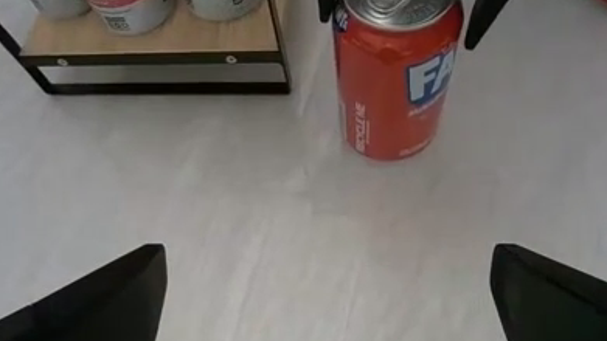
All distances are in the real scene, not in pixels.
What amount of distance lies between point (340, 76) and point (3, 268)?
0.846 ft

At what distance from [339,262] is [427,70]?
129mm

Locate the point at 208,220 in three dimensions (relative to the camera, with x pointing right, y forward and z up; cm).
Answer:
(-6.3, 32.9, -3.3)

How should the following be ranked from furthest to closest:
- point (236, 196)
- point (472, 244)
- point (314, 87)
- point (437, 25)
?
point (314, 87)
point (236, 196)
point (472, 244)
point (437, 25)

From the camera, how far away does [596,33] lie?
367 mm

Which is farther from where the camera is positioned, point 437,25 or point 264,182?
point 264,182

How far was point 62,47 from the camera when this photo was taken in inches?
13.89

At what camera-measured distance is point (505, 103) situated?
34.8cm

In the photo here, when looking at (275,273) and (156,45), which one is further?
(156,45)

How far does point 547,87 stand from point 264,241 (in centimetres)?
21.8

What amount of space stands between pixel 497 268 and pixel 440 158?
0.767 feet

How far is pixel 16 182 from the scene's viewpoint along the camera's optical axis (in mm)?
359

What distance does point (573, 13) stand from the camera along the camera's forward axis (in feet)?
1.238

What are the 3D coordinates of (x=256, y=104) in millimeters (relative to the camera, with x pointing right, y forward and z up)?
(-35, 369, 48)

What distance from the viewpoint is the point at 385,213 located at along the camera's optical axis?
1.049ft

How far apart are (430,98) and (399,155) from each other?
2.27 inches

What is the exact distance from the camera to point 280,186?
0.336 meters

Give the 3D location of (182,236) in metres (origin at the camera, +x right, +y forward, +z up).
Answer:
(-0.080, 0.326, -0.043)

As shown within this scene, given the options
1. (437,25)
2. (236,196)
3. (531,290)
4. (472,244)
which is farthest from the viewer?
(236,196)

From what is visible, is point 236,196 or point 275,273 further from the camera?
point 236,196

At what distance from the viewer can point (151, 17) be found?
0.339 metres

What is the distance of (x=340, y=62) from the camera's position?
0.840 feet

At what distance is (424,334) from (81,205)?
0.792 ft
